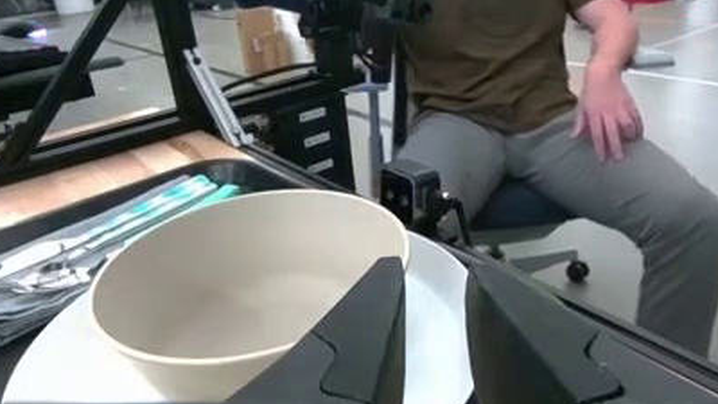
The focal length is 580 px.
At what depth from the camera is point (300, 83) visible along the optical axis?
2.748ft

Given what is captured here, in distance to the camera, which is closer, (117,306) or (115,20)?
(117,306)

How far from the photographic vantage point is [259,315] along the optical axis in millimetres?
384

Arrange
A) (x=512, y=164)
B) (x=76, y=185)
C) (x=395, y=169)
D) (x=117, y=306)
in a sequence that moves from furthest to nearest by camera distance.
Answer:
(x=512, y=164), (x=76, y=185), (x=395, y=169), (x=117, y=306)

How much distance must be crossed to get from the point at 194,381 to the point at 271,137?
0.591 metres

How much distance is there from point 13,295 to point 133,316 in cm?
14.6

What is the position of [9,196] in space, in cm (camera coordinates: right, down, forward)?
(-36.3, -0.6, 61.6)

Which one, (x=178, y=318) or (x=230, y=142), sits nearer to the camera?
(x=178, y=318)

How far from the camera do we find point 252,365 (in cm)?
25.1

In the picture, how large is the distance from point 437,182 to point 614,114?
19.76 inches

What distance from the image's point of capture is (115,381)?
321 millimetres

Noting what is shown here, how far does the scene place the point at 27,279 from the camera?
438 mm

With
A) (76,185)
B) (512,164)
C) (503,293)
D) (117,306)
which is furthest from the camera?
(512,164)

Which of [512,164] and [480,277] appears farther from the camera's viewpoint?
[512,164]

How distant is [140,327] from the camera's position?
1.100 feet

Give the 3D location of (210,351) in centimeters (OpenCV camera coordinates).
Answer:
(-8.9, 9.0, 35.8)

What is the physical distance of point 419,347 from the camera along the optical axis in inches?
13.04

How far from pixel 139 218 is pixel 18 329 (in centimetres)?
14.6

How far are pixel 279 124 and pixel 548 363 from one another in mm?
776

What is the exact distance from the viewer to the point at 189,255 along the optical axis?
38.0 cm

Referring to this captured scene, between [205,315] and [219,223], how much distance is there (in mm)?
60

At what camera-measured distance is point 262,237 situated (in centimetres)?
40.3

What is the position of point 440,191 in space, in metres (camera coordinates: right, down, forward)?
(0.065, -0.009, 0.457)
